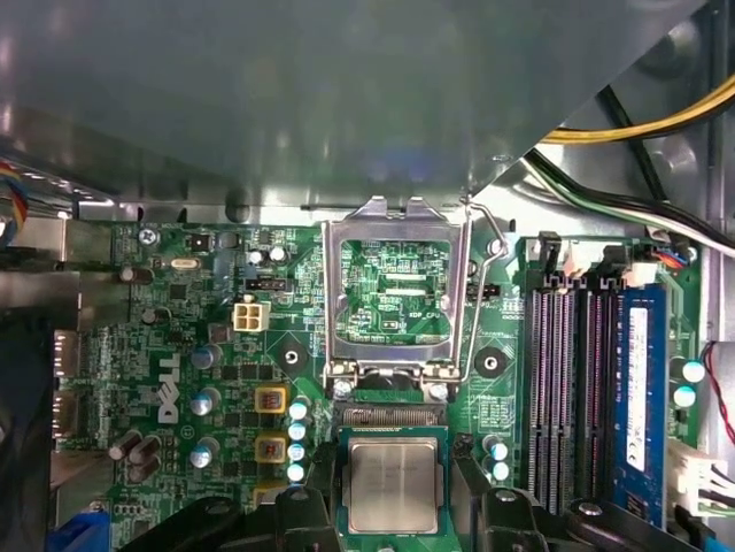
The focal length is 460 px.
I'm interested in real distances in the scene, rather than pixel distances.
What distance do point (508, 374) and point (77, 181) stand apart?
16.3 cm

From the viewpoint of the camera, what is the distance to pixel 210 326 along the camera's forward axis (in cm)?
17.2

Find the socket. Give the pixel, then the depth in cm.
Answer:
(392,418), 16.1 cm

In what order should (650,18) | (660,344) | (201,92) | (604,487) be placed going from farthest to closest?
1. (604,487)
2. (660,344)
3. (201,92)
4. (650,18)

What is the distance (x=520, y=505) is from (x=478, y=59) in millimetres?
96

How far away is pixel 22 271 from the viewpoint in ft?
0.464

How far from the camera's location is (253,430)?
17.1 centimetres

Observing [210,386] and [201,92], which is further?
[210,386]

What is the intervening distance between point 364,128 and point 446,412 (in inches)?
4.66

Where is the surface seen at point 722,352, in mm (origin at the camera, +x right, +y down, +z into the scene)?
(149, 29, 188)

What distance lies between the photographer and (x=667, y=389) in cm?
13.9

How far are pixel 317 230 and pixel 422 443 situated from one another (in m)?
0.085

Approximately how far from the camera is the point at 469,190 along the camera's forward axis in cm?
14.2

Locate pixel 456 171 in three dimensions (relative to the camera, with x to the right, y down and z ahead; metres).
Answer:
(0.024, -0.029, 0.119)

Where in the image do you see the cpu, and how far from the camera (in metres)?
[394,487], 0.151 metres

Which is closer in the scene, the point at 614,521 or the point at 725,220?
the point at 614,521

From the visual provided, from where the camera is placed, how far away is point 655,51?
185 millimetres

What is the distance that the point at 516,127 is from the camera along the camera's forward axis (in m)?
0.085

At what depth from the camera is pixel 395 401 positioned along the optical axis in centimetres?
17.0
